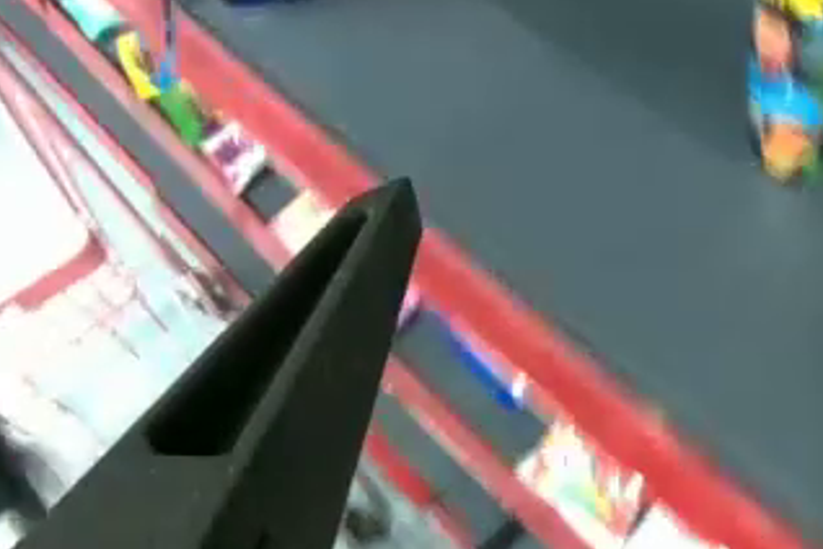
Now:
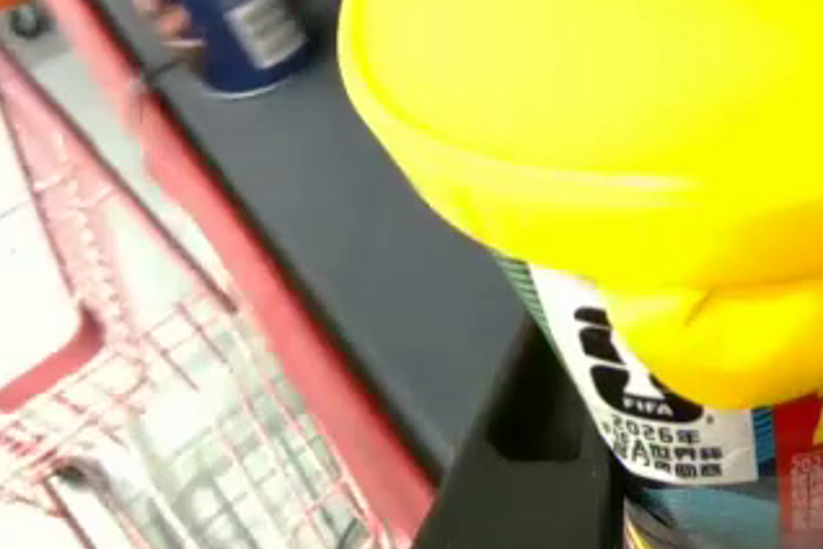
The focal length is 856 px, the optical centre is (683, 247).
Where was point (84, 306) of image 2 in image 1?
[89, 228]
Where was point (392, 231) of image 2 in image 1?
[391, 95]
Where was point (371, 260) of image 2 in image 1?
[379, 112]
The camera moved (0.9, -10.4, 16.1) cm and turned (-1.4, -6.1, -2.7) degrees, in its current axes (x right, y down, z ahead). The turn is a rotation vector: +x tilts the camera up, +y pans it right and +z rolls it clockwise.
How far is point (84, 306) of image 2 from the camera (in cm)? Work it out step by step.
Same point in image 1: (89, 228)
Lens distortion: small
Corrected for the turn = (89, 228) rotated by (1.4, 6.1, 2.7) degrees = (216, 185)
Disparity in x = 216 - 84 = 132 px
Pixels from centre = 216 - 683 = -467 px
Depth = (focal length * move right - pixels from centre * move ahead) / disparity = (856 * 0.9 - (-467) * 16.1) / 132 = (770.4 - (-7518.7)) / 132 = 8289.1 / 132 = 62.8 cm
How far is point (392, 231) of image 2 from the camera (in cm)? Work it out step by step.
Same point in image 1: (391, 95)
Lens distortion: small
Corrected for the turn = (391, 95) rotated by (1.4, 6.1, 2.7) degrees = (496, 67)
Disparity in y = 67 - 231 = -164 px
Pixels from centre = 67 - 247 = -180 px
Depth = (focal length * move down - pixels from centre * move ahead) / disparity = (856 * (-10.4) - (-180) * 16.1) / (-164) = (-8902.4 - (-2898)) / (-164) = -6004.4 / (-164) = 36.6 cm
